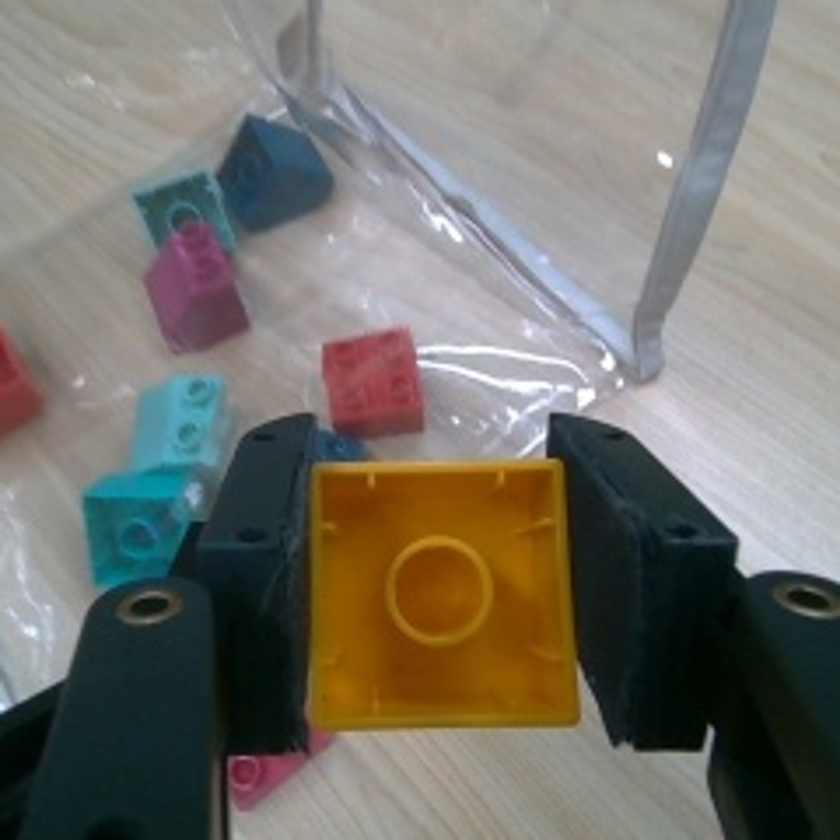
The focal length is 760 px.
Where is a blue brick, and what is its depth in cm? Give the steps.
Position in the image: (278, 183)
Endpoints: (251, 229), (298, 136)
Apparent size = √((298 − 251)² + (229 − 136)²) = 104 px
True size ≈ 4.1 cm
Depth = focal length × true size / apparent size = 760 × 4.1 / 104 = 30.0 cm
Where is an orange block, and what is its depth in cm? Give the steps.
Position in the image: (442, 603)
Endpoints: (438, 465), (443, 727)
Apparent size = √((443 − 438)² + (727 − 465)²) = 262 px
True size ≈ 3.1 cm
Depth = focal length × true size / apparent size = 760 × 3.1 / 262 = 9.0 cm
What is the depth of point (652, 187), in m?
0.308
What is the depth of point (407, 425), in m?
0.261
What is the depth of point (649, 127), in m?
0.322
